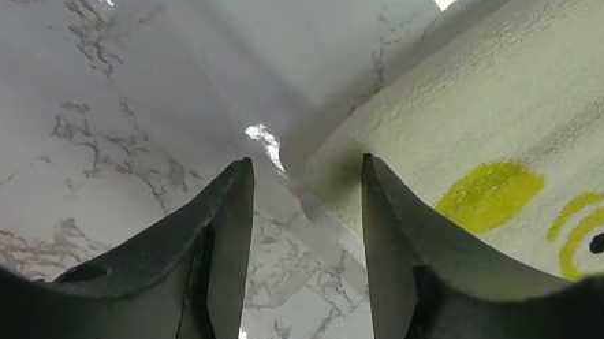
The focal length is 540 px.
- gap between jaw tips and the towel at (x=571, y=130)? Give it in inches. Round it.
- 3 inches
